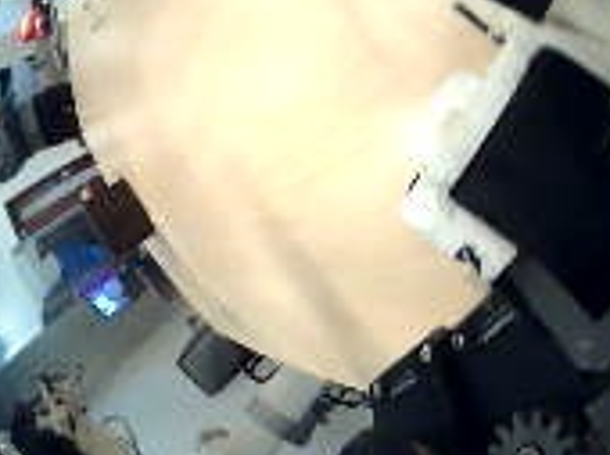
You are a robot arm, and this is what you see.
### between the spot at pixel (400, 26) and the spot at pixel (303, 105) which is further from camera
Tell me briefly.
The farther one is the spot at pixel (303, 105).

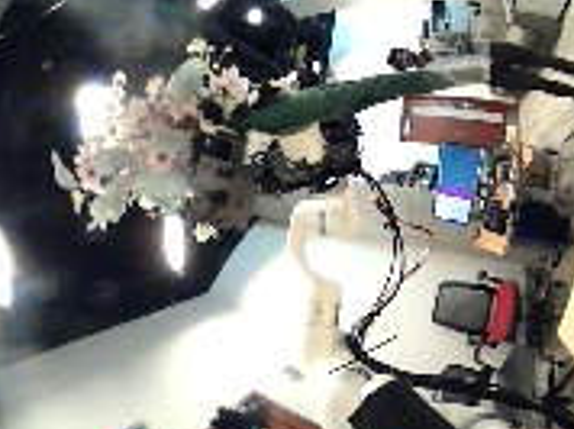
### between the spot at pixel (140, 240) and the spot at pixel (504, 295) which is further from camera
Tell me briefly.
The farther one is the spot at pixel (140, 240).

